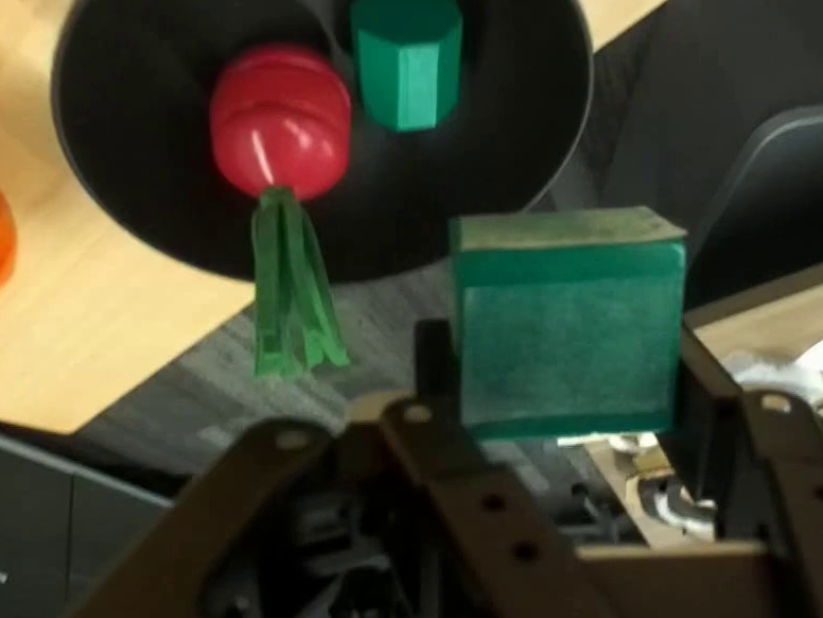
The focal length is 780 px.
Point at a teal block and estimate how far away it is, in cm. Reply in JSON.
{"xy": [568, 336], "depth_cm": 14.9}
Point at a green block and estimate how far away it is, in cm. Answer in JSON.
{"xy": [406, 64], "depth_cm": 27.5}
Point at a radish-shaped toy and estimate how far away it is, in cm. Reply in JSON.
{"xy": [281, 123], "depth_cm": 27.4}
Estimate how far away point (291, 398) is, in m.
2.034
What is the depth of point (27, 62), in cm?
29.0
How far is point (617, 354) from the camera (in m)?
0.151
